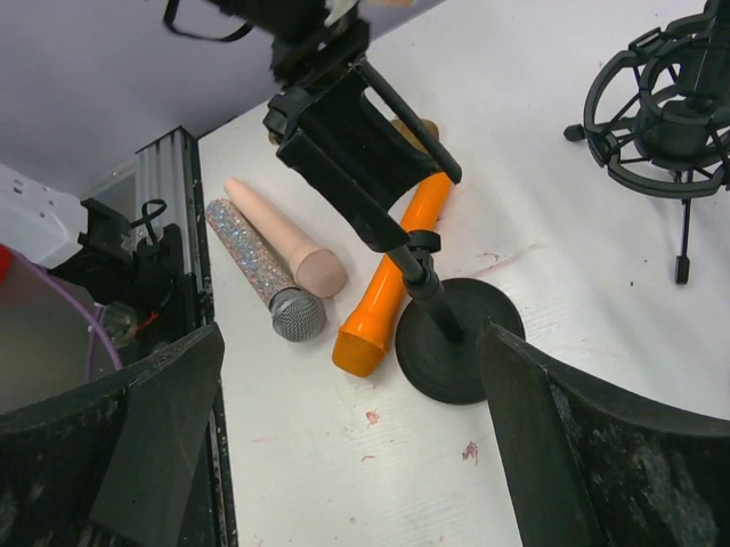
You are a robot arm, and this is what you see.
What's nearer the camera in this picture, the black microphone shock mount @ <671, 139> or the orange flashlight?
Pretty sure it's the black microphone shock mount.

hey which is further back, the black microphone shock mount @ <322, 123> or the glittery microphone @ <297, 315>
The farther one is the glittery microphone.

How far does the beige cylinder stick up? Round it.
It's 5 cm tall.

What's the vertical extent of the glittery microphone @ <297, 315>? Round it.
It's 5 cm tall.

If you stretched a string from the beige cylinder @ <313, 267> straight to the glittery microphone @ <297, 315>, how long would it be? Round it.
Around 5 cm, point to point.

